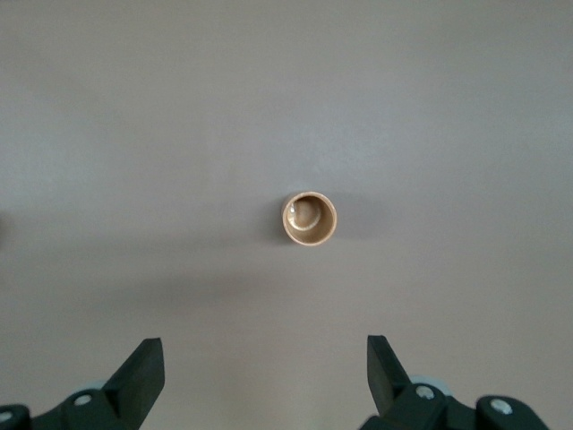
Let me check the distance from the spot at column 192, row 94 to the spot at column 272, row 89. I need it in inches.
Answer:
I get 5.7 in.
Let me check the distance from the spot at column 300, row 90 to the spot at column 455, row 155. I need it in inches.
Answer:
I get 12.2 in.
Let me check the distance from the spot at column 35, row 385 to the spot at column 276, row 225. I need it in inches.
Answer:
I get 22.1 in.
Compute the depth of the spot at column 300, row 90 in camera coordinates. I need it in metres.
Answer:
It's roughly 0.622 m from the lens.
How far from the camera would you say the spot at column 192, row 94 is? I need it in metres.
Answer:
About 0.618 m.
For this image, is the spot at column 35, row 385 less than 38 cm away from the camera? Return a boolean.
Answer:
false
